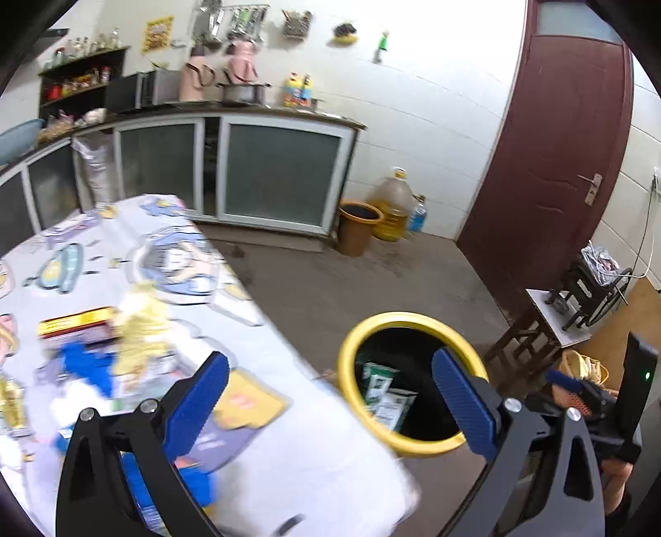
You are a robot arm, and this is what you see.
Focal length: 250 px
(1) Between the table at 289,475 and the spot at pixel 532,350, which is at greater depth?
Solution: spot at pixel 532,350
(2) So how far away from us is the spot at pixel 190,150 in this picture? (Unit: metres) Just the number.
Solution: 1.013
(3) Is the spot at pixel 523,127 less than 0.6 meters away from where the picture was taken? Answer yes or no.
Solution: No
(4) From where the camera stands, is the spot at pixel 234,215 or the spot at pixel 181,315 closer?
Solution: spot at pixel 181,315
